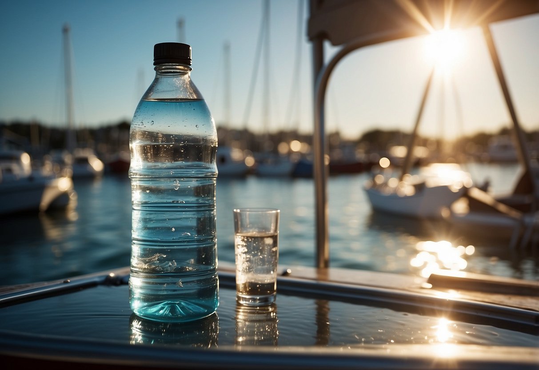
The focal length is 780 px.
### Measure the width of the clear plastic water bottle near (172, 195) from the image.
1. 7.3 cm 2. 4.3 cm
1. 7.3 cm

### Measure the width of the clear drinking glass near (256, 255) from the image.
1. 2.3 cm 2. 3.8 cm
2. 3.8 cm

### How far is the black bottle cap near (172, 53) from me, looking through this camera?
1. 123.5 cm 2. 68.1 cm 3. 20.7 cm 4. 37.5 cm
2. 68.1 cm

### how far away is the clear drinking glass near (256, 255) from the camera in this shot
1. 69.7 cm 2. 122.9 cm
1. 69.7 cm

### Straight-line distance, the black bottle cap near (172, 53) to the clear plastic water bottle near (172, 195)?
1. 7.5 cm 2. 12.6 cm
2. 12.6 cm

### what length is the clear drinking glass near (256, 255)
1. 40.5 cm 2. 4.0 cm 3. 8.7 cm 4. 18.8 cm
3. 8.7 cm

